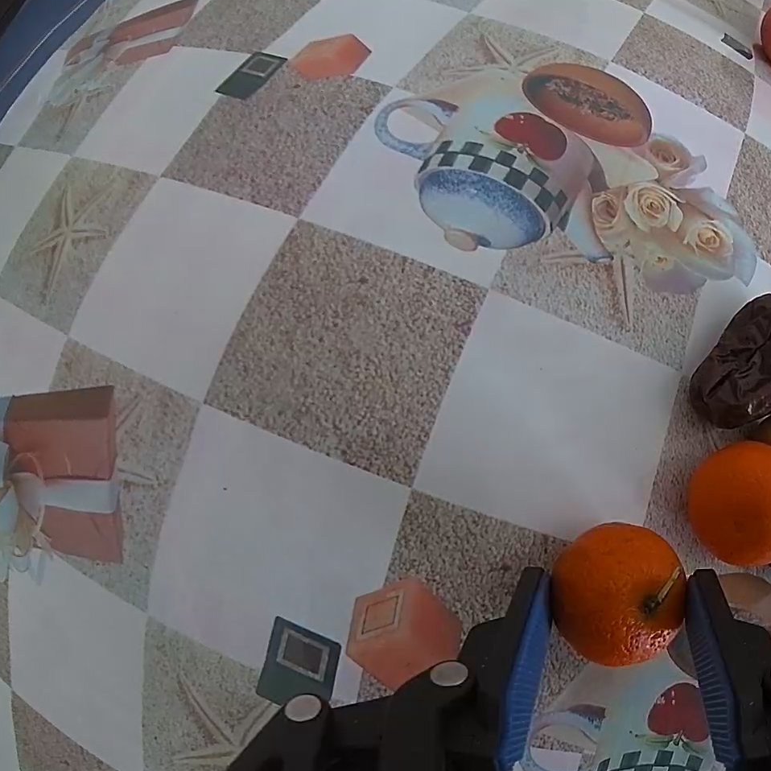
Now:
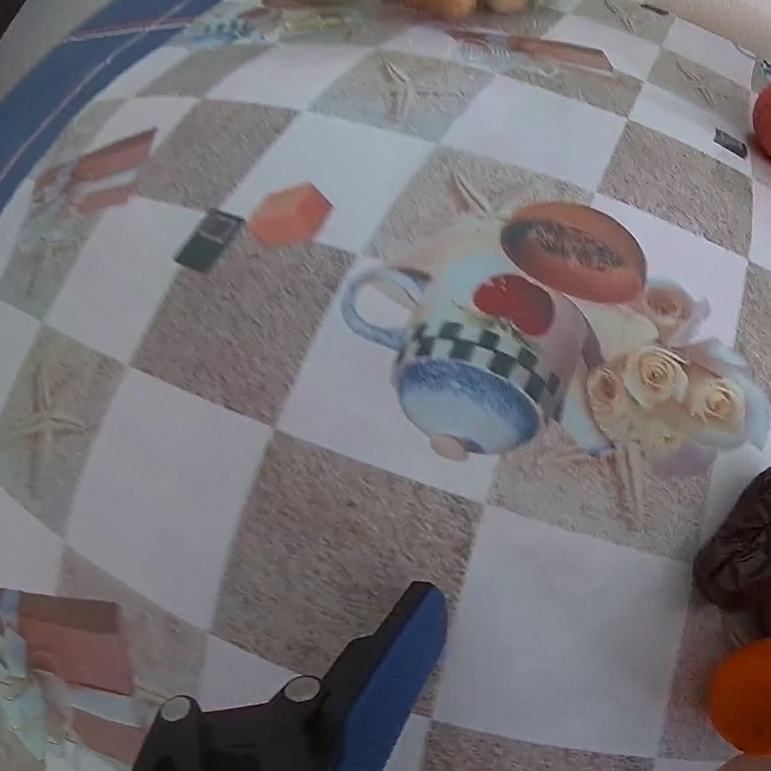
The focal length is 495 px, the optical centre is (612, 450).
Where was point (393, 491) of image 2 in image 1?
[405, 271]
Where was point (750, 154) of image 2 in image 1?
[755, 58]
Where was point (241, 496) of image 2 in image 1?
[257, 275]
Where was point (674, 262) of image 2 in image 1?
[676, 124]
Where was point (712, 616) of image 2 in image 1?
[695, 424]
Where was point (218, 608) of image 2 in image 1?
[216, 377]
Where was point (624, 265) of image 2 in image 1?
[631, 118]
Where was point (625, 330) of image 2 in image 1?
[628, 168]
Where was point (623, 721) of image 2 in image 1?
[603, 513]
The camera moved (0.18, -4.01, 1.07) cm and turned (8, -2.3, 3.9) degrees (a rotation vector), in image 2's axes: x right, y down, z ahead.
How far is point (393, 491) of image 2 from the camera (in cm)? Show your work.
Same point in image 1: (405, 271)
Lens distortion: too large to triangulate
Depth by eye ~ 12.4 cm
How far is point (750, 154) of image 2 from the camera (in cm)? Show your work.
Same point in image 1: (755, 58)
Lens distortion: too large to triangulate
Depth by eye ~ 22.2 cm
